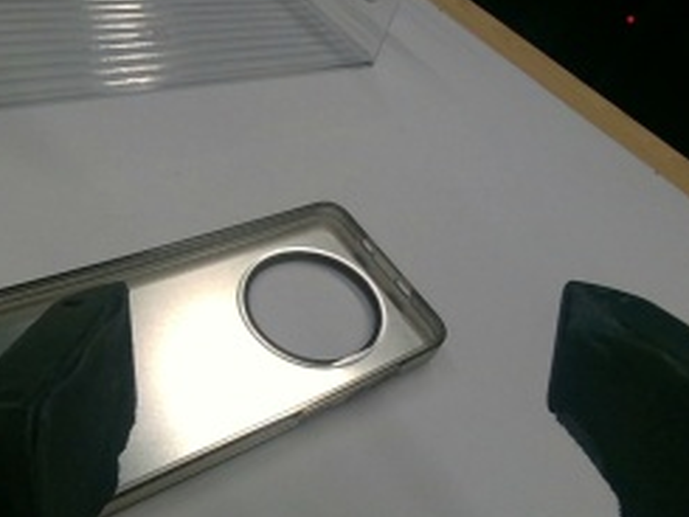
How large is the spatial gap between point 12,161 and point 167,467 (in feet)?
0.47

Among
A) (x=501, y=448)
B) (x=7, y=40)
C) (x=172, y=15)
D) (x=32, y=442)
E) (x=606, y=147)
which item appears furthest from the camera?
(x=606, y=147)

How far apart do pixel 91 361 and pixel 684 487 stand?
7.2 cm

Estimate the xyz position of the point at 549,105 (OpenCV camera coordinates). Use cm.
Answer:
(13.4, -10.0, 41.9)

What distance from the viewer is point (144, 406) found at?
18.3 centimetres

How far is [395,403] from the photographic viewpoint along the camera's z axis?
0.702 feet

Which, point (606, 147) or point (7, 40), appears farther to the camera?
point (606, 147)

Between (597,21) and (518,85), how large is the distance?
1187mm

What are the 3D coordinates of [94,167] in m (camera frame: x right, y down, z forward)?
(-0.105, -0.038, 0.248)

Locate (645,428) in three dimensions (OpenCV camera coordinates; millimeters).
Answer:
(37, 21, 79)

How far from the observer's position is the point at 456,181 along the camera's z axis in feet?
1.06

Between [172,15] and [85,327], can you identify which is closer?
[85,327]

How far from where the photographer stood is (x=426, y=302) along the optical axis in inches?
9.55

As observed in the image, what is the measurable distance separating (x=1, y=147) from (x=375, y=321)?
16.7 centimetres

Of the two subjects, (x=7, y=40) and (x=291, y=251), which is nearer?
(x=291, y=251)

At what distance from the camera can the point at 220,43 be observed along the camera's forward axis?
0.34m

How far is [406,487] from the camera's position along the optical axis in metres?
0.19

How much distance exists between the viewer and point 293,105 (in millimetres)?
326

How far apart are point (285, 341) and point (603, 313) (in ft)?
0.47

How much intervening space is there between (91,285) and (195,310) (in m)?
0.04

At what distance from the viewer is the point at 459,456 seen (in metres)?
0.21

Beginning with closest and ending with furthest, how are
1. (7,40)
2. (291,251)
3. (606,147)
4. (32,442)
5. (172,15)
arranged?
(32,442), (291,251), (7,40), (172,15), (606,147)

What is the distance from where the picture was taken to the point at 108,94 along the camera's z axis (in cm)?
28.3
